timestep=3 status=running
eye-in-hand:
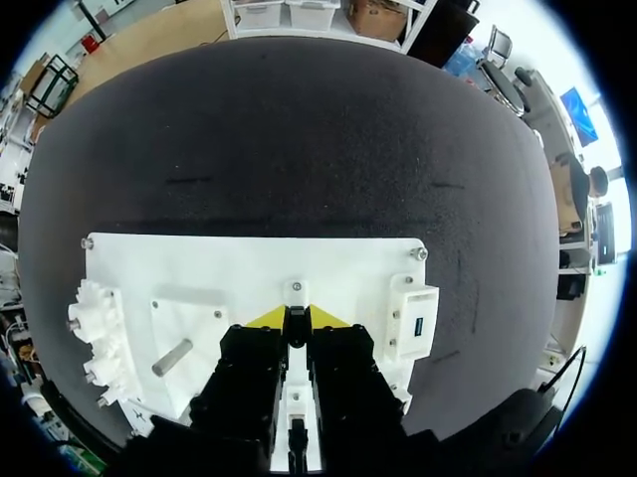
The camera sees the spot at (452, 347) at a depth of 14 cm.
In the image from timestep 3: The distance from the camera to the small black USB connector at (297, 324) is 10 cm.
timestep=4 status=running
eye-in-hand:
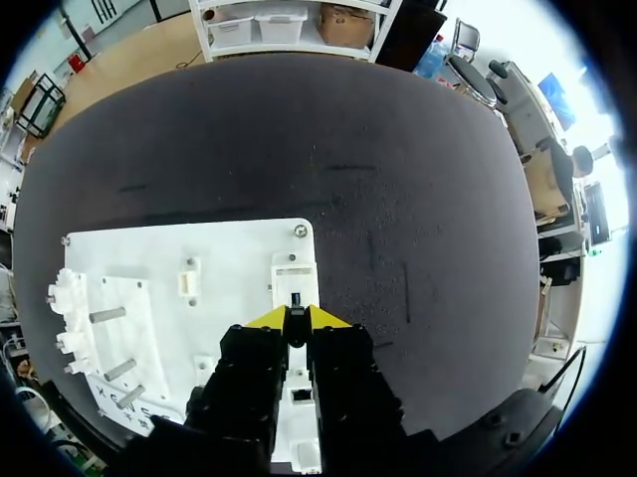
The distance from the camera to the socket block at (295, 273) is 13 cm.
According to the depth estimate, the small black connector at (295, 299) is 13 cm from the camera.
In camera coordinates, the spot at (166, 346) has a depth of 13 cm.
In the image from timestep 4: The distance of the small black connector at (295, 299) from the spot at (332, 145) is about 14 cm.
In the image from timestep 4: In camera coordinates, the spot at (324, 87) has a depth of 19 cm.
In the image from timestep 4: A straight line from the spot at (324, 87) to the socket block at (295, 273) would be 20 cm long.
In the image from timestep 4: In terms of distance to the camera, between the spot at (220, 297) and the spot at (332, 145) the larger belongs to the spot at (332, 145).
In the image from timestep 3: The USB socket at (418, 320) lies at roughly 11 cm from the camera.
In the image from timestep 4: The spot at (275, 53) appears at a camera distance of 20 cm.
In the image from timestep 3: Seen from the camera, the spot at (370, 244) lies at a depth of 13 cm.
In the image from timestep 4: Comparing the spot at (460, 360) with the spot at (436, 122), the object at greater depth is the spot at (436, 122).
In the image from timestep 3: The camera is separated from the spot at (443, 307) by 14 cm.
